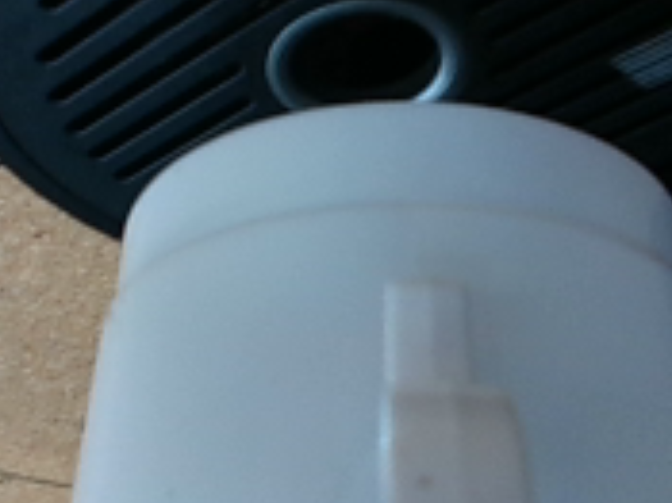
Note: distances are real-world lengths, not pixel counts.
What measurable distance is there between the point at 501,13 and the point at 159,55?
47 millimetres

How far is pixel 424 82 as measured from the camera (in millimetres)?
172

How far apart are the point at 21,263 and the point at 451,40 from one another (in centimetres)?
13.6

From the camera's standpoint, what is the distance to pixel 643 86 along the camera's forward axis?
0.567ft

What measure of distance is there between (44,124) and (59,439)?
7.52 inches

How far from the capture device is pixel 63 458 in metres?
0.359

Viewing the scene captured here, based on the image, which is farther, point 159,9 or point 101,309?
point 101,309

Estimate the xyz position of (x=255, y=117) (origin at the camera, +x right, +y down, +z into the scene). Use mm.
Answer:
(-12, -20, 175)

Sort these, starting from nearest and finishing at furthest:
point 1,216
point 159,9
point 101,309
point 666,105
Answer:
1. point 159,9
2. point 666,105
3. point 1,216
4. point 101,309

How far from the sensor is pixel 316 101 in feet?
0.571

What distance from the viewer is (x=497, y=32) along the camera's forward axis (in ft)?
0.533

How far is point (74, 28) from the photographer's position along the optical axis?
0.516 ft

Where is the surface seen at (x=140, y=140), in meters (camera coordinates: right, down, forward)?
(-0.030, -0.017, 0.178)

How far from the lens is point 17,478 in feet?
1.214

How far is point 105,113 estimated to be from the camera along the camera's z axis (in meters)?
0.173

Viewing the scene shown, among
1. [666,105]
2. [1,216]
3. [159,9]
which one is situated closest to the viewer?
[159,9]

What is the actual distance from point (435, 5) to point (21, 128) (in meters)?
0.064

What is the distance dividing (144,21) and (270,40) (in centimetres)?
1.7

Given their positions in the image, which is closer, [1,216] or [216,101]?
[216,101]

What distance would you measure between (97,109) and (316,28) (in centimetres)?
3.6

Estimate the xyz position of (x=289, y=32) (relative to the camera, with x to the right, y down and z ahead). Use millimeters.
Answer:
(-6, -30, 161)

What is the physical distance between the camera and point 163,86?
0.552ft

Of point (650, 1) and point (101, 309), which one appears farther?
point (101, 309)
